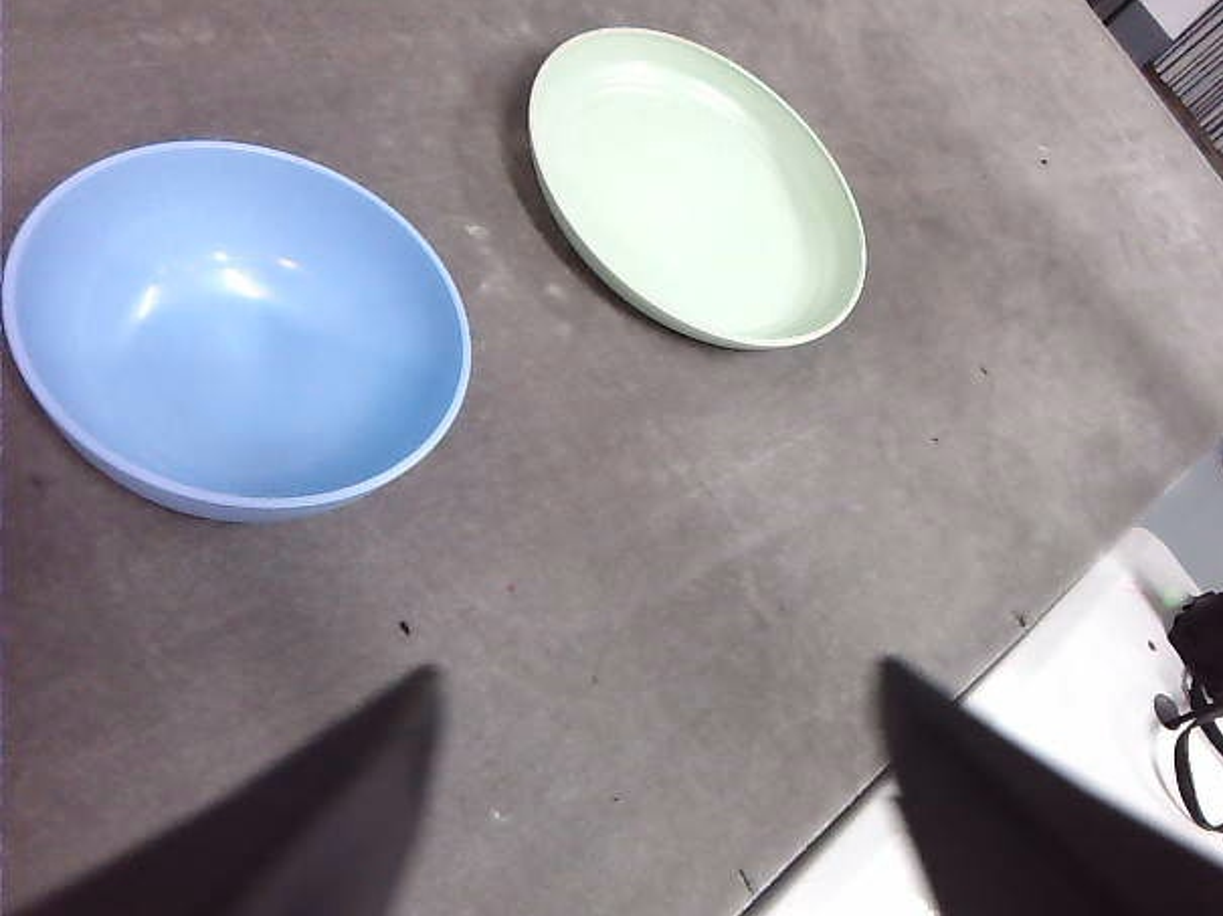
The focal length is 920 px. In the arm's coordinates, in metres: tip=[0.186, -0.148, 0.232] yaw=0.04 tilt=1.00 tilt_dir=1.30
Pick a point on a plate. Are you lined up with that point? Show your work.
Plate: pixel (694, 182)
Spot straight below the gripper: (377, 905)
Offset right in the picture ~ 0.107 m
Offset up in the picture ~ 0.360 m
Picture right, in the arm's axes = (cos(yaw), sin(yaw)) = (cos(0.04), sin(0.04)) = (0.999, 0.040)
Picture up, in the arm's axes = (-sin(yaw), cos(yaw)) = (-0.040, 0.999)
Move = offset right * picture right + offset up * picture up = 0.107 * (0.999, 0.040) + 0.360 * (-0.040, 0.999) = (0.092, 0.364) m
Goal = tip + move = (0.186, -0.148) + (0.092, 0.364) = (0.278, 0.216) m
Length of the move = sqrt(0.092**2 + 0.364**2) = 0.375 m
Lined up (within 0.02 m)? 0.375 >= 0.02, so no
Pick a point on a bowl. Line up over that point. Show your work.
Bowl: pixel (237, 328)
Spot straight below the gripper: (377, 905)
Offset right in the picture ~ -0.084 m
Offset up in the picture ~ 0.181 m
Picture right, in the arm's axes = (cos(yaw), sin(yaw)) = (cos(0.04), sin(0.04)) = (0.999, 0.040)
Picture up, in the arm's axes = (-sin(yaw), cos(yaw)) = (-0.040, 0.999)
Move = offset right * picture right + offset up * picture up = -0.084 * (0.999, 0.040) + 0.181 * (-0.040, 0.999) = (-0.091, 0.177) m
Goal = tip + move = (0.186, -0.148) + (-0.091, 0.177) = (0.095, 0.029) m
Length of the move = sqrt((-0.091)**2 + 0.177**2) = 0.199 m
Lined up before moving (within 0.02 m)? 0.199 >= 0.02, so no
